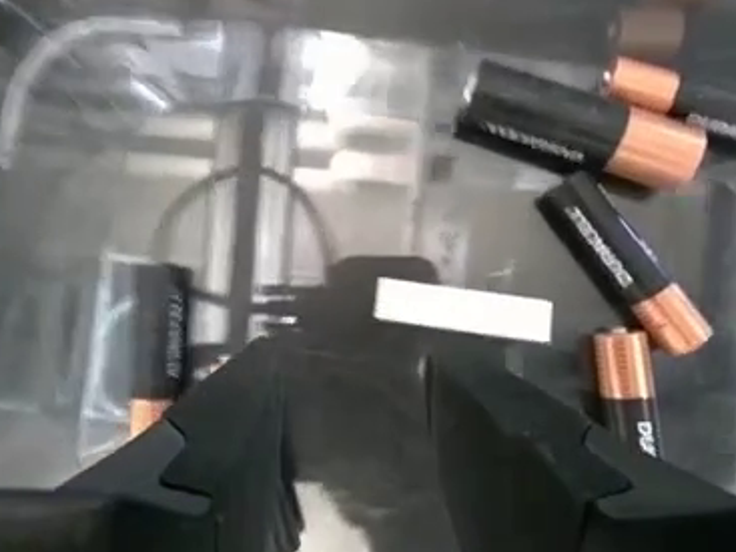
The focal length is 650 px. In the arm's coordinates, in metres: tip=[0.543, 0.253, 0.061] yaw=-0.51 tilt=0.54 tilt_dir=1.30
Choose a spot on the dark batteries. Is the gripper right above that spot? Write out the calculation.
Dark batteries: pixel (608, 137)
Spot straight below the gripper: (366, 373)
Gap right in the image ≈ 0.052 m
Gap up in the image ≈ 0.049 m
Image right, in the arm's axes = (cos(yaw), sin(yaw)) = (cos(-0.51), sin(-0.51)) = (0.873, -0.488)
Image up, in the arm's axes = (-sin(yaw), cos(yaw)) = (0.488, 0.873)
Move = gap right · image right + gap up · image up = 0.052 · (0.873, -0.488) + 0.049 · (0.488, 0.873) = (0.069, 0.017) m
Goal = tip + move = (0.543, 0.253) + (0.069, 0.017) = (0.612, 0.270) m
Distance to move = √(0.069² + 0.017²) = 0.071 m
Lined up (within 0.02 m)? 0.071 ≥ 0.02, so no
